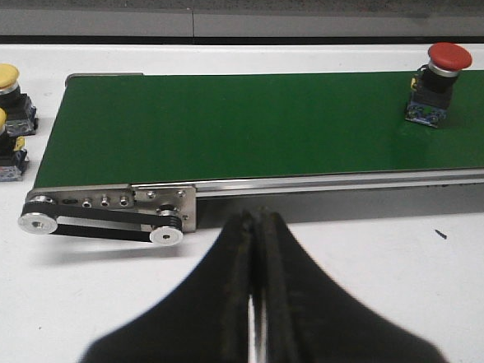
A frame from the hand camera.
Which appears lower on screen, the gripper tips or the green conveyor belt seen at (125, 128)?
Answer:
The gripper tips are lower in the shot.
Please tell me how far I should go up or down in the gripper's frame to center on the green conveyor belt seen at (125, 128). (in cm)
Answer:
Go 4.4 centimetres down.
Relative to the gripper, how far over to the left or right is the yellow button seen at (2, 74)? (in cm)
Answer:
It's 24.9 centimetres to the left.
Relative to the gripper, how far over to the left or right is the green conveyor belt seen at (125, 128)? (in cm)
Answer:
It's 11.6 centimetres to the left.
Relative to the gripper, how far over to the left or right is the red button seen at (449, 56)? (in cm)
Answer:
It's 18.4 centimetres to the right.
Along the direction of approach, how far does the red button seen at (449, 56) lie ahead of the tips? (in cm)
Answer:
Something like 28.4 centimetres.
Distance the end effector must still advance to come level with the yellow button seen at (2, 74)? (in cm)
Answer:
32.1 centimetres or so.
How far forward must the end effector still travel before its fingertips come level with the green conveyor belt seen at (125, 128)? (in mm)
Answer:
Approx. 267 millimetres.
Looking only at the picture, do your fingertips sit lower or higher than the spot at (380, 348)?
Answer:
In the picture, the fingertips appear higher than the spot at (380, 348).
